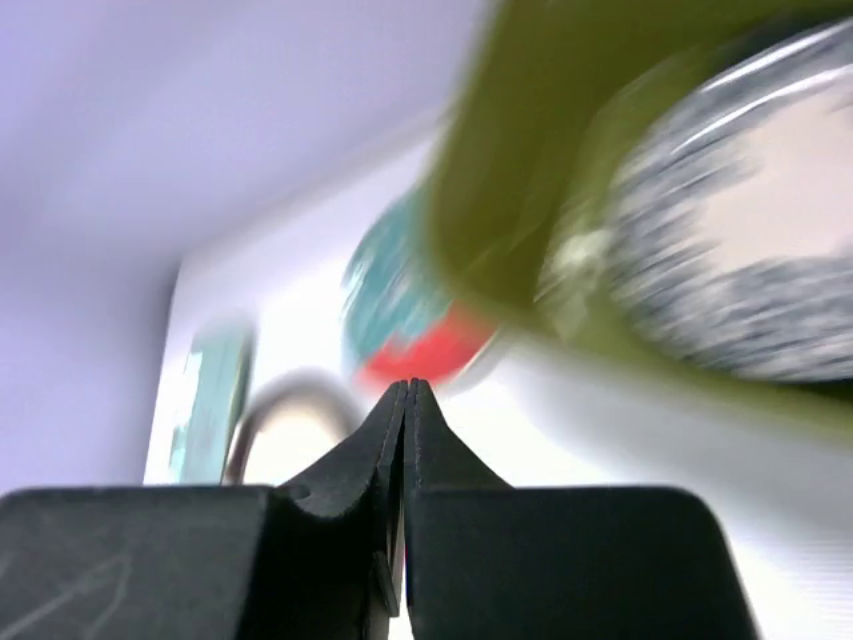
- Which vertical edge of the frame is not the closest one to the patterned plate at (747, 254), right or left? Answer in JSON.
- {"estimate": "left"}
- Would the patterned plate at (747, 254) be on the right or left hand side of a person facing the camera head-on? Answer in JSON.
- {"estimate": "left"}
